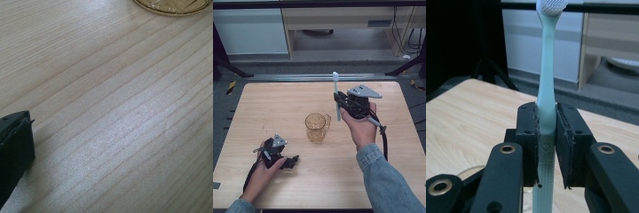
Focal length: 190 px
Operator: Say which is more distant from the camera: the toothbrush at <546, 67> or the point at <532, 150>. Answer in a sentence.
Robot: From the camera's viewpoint, the farther of the toothbrush at <546, 67> and the point at <532, 150> is the toothbrush at <546, 67>.
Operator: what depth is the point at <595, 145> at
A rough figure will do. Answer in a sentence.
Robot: The point at <595, 145> has a depth from the camera of 7 cm.
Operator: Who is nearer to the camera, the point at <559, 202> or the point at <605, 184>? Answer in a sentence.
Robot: In this photo, of the point at <559, 202> and the point at <605, 184>, the one closer to the camera is the point at <605, 184>.
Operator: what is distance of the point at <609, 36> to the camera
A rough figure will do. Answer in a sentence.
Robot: The scene depth at the point at <609, 36> is 132 cm.
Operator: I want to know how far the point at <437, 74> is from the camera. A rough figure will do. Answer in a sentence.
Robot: The camera is separated from the point at <437, 74> by 140 cm.
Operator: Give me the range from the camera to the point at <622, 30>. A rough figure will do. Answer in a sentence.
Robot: The distance between the lens and the point at <622, 30> is 126 cm.
